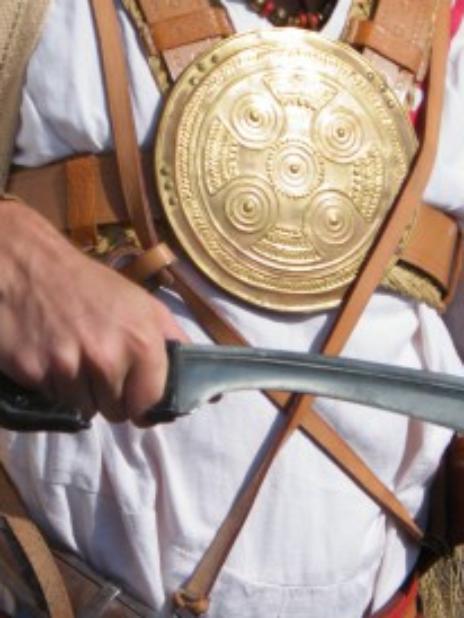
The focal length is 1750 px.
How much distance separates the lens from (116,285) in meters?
1.53

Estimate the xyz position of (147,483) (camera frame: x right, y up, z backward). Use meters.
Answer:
(-0.09, -0.19, -1.88)

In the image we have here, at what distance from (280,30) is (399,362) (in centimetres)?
41

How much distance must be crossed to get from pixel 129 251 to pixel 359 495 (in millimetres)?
386

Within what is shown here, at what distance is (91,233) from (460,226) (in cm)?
50

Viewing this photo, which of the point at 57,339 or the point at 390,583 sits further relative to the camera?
the point at 390,583

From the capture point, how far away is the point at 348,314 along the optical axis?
6.41ft

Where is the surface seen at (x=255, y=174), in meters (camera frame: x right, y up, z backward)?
(0.03, 0.15, -2.00)

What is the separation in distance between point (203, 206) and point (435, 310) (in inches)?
13.1

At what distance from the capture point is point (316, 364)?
1.52m

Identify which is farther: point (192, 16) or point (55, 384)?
point (192, 16)

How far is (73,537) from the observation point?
1.90m

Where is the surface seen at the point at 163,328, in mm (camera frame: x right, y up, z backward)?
(-59, -17, -1516)

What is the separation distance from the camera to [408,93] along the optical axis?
2.08 m

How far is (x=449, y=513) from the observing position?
215 centimetres

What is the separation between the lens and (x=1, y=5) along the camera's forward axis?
1875 millimetres

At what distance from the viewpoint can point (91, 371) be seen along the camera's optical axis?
150 centimetres

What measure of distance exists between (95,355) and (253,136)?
0.58 meters

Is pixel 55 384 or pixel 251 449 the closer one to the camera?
pixel 55 384

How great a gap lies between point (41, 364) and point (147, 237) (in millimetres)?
424

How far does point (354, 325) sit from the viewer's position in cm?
197
